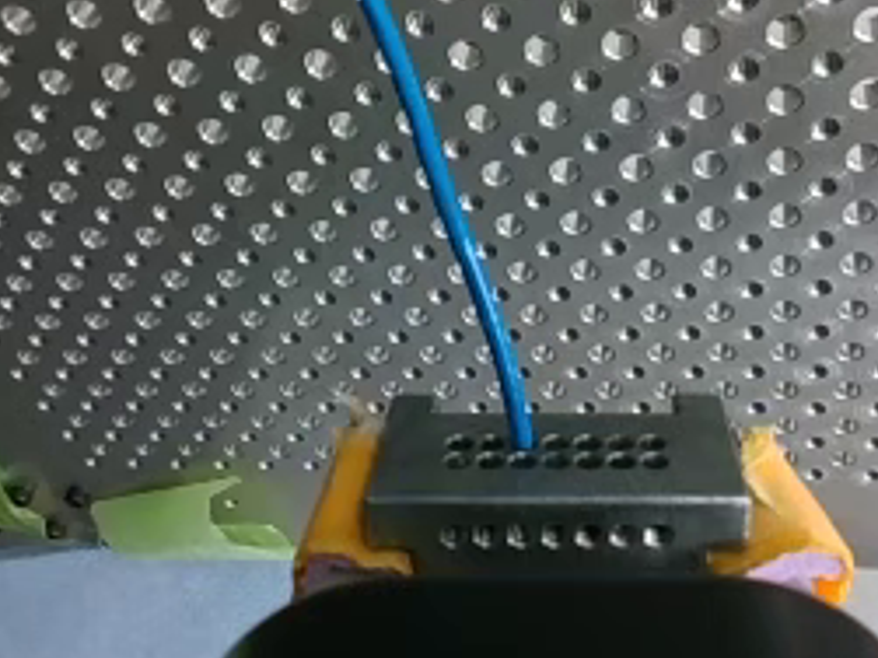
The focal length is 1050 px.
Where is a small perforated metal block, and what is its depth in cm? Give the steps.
Pixel: (620, 498)
Edge pixels: (372, 484), (743, 484)
Size in pixels = 743 − 372 = 371 px
True size ≈ 4.0 cm
Distance from the camera = focal length × true size ÷ size in pixels = 1050 × 4.0 ÷ 371 = 11.3 cm
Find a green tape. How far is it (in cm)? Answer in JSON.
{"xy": [159, 523], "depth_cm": 46.4}
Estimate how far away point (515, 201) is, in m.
0.308
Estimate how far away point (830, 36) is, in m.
0.254
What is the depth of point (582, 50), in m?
0.266
